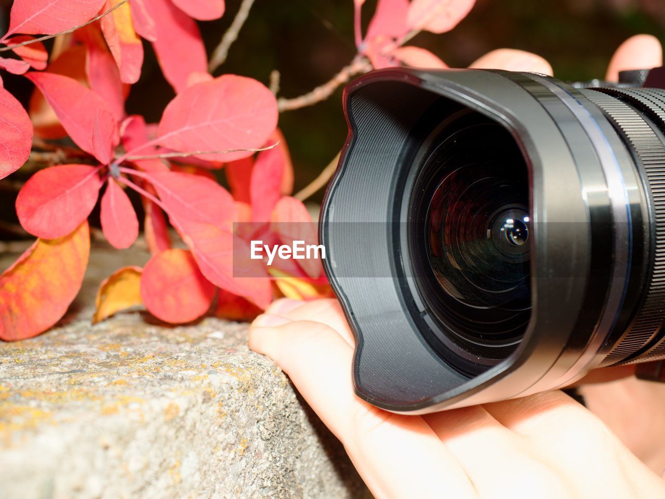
Tell me how wide the red leaf near [220, 117] is. about 2.0 cm
Can I get the width of the lens hood? about 7.9 cm
Distance of the camera lens near [474, 238] from the lens? about 22.3 cm
